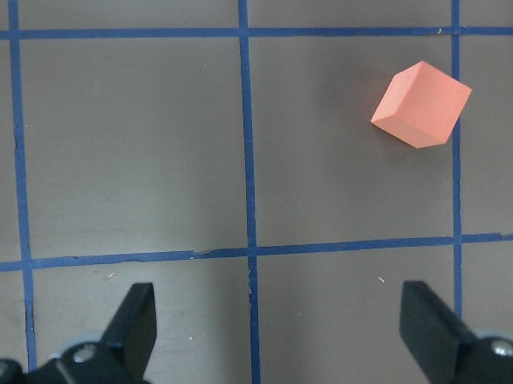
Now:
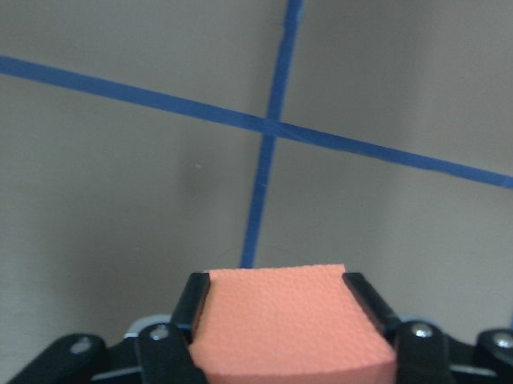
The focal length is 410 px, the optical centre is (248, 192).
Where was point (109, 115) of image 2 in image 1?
[192, 48]
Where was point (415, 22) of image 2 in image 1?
out of view
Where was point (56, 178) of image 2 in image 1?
[176, 89]
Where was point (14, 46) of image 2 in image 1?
[138, 29]
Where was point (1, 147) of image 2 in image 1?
[146, 81]
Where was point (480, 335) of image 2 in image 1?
on the gripper
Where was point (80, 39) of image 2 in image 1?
[167, 14]
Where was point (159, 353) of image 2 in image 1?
on the gripper
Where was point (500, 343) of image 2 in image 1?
on the gripper
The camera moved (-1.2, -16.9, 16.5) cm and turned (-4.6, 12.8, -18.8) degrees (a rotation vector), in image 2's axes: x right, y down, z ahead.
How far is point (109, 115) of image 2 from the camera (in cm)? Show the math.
In image 1: (192, 48)
Lens distortion: small
Without the rotation = (192, 48) rotated by (4.6, -12.8, 18.8) degrees = (153, -24)
Shift in y = -24 - 115 = -139 px
Pixels from centre = -24 - 192 = -216 px
Depth = (focal length * move down - pixels from centre * move ahead) / shift = (410 * (-16.9) - (-216) * 16.5) / (-139) = (-6929 - (-3564)) / (-139) = -3365 / (-139) = 24.2 cm
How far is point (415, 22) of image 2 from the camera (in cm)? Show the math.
In image 1: out of view, so can't triangulate
Depth ≈ 28.5 cm
